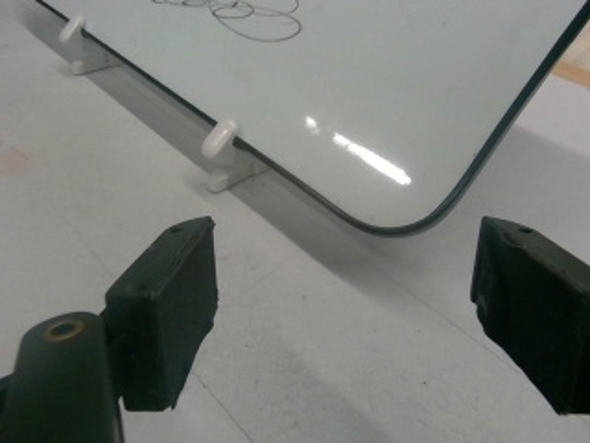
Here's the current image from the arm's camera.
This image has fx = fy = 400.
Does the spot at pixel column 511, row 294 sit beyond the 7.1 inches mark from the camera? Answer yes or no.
No.

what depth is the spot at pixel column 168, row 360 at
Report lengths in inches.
2.8

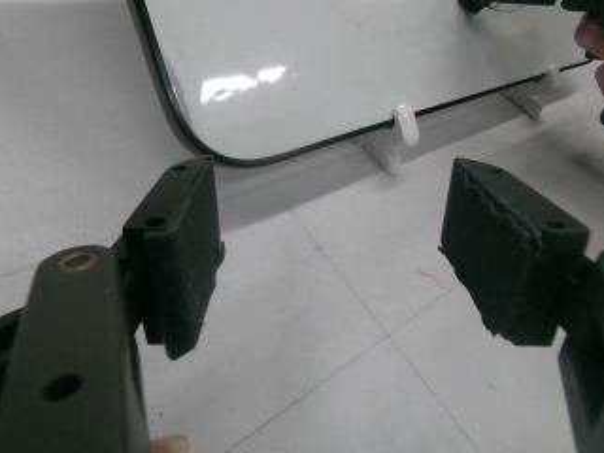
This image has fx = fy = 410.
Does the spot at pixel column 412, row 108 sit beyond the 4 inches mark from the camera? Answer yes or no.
Yes.

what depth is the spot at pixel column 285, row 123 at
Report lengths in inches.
7.0

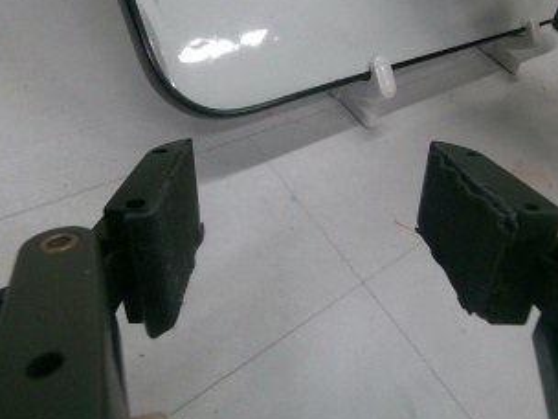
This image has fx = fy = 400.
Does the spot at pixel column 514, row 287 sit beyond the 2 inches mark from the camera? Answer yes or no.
Yes.

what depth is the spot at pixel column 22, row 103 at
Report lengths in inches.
7.2

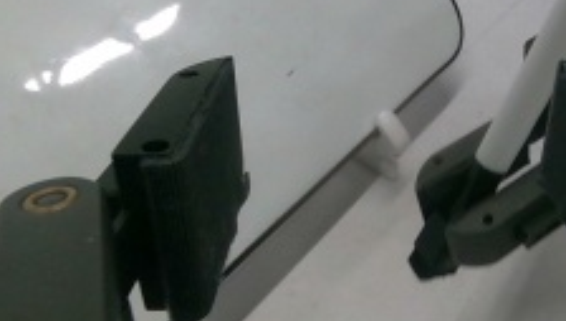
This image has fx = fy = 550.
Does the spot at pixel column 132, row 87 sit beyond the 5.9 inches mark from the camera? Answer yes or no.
Yes.

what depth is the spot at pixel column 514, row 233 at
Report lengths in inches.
5.8

